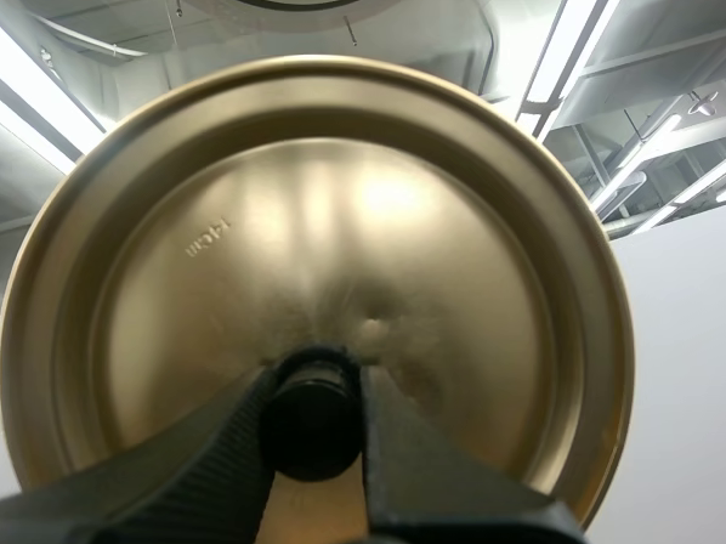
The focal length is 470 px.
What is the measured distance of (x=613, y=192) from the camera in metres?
3.591

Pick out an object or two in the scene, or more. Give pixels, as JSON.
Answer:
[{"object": "gold lid", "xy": [324, 255]}]

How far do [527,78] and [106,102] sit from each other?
1818 millimetres

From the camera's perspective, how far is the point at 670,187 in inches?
160.10

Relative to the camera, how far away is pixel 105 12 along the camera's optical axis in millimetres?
1840

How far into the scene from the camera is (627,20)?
6.238ft

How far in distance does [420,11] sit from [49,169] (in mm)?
1600

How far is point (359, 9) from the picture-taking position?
1386 millimetres

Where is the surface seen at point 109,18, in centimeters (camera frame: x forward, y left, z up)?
(186.8, 100.8, 101.0)

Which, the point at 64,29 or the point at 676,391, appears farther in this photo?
the point at 64,29

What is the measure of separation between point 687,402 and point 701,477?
7.0 centimetres

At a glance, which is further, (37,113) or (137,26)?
(137,26)

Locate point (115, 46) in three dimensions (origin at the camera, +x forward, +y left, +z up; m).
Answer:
(1.973, 1.039, 0.948)

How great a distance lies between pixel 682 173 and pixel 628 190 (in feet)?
2.640

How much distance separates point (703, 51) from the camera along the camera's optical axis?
2200 millimetres

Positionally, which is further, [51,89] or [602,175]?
[602,175]

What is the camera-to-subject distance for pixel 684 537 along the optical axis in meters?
0.429

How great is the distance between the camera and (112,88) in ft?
6.503
